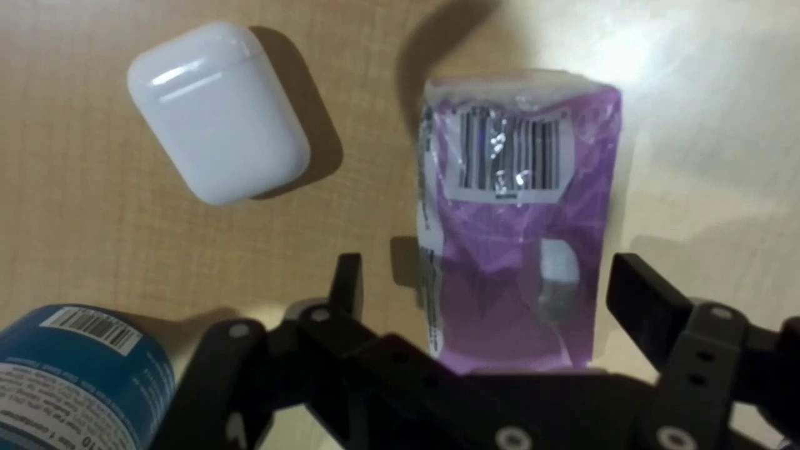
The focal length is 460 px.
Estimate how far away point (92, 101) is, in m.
0.162
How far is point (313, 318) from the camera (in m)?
0.113
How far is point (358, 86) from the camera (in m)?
0.161
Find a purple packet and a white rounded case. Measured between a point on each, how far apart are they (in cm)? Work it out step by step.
Purple packet: pixel (500, 225), depth ≈ 15.3 cm
White rounded case: pixel (219, 115), depth ≈ 14.4 cm
Difference in the image plane ≈ 9.7 cm
Depth difference = 15.3 - 14.4 = 0.9 cm
Straight-line distance = sqrt(difference in the image plane^2 + depth difference^2) = sqrt(9.7^2 + 0.9^2) = 9.7 cm
